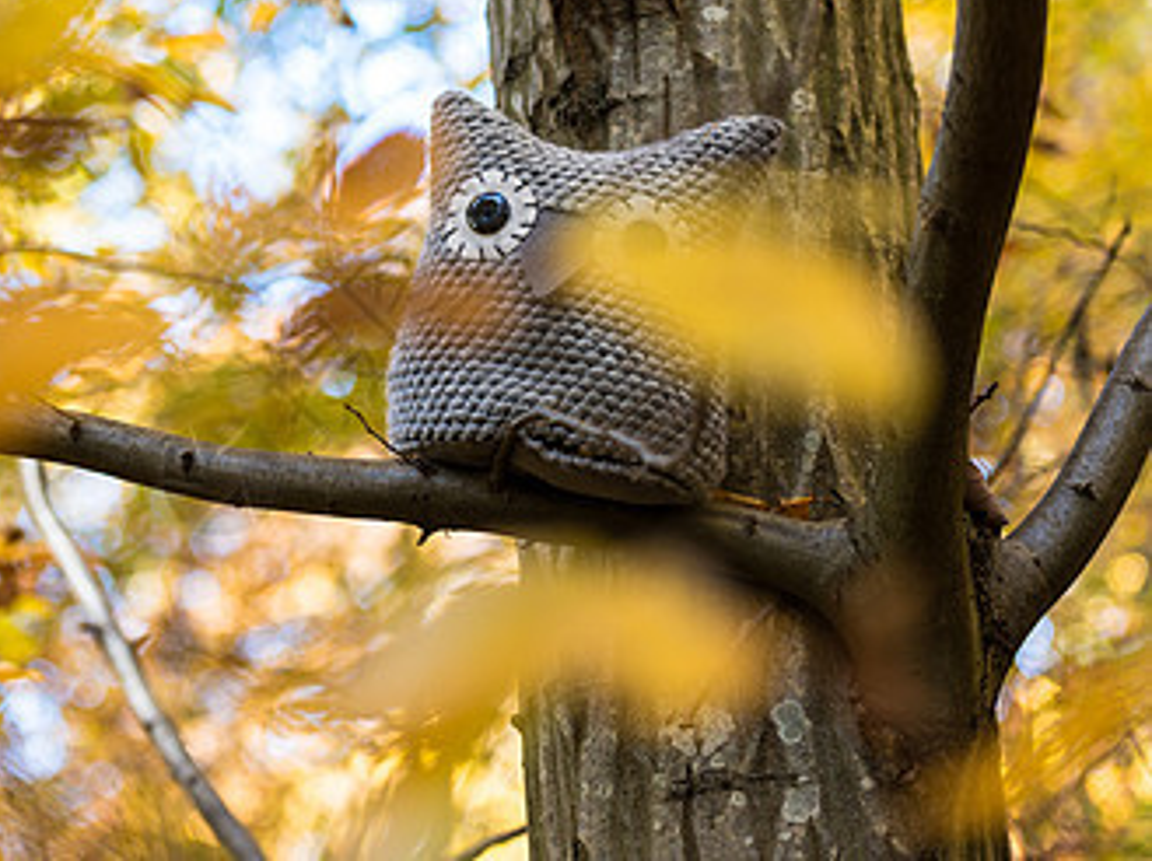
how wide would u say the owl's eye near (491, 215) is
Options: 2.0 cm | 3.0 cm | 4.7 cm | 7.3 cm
4.7 cm
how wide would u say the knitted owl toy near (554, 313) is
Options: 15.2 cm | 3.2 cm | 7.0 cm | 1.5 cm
15.2 cm
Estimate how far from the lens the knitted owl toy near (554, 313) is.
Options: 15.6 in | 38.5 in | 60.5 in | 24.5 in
38.5 in
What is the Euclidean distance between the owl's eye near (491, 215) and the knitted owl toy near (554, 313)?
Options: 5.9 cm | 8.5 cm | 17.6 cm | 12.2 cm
5.9 cm
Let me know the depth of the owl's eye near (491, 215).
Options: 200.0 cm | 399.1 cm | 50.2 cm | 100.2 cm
100.2 cm
